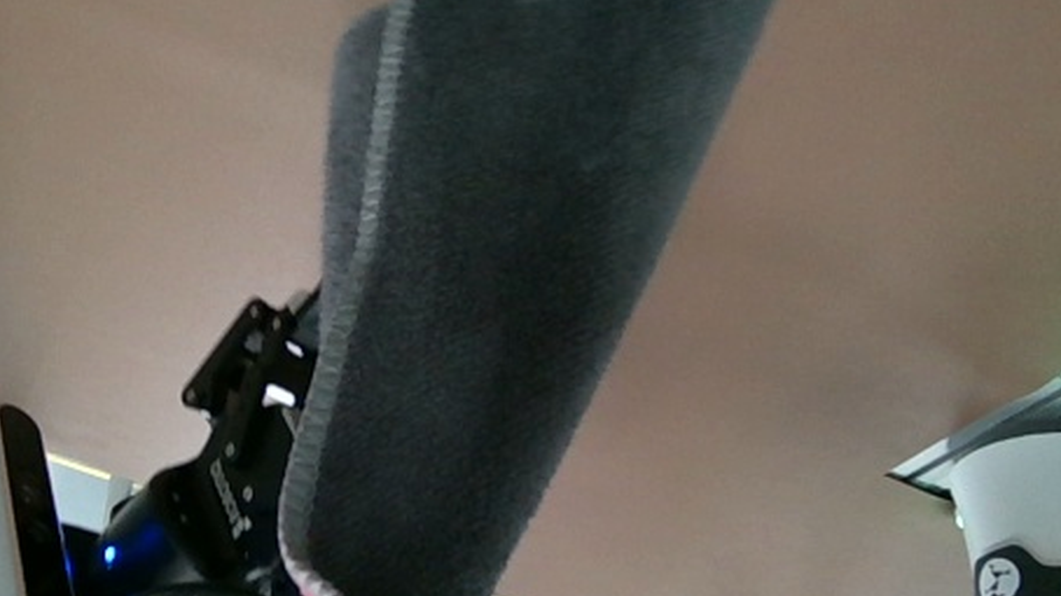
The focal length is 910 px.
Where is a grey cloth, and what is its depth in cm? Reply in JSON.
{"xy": [569, 33], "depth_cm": 16.3}
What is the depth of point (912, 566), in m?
0.896
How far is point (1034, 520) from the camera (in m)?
0.633
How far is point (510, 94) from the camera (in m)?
0.163
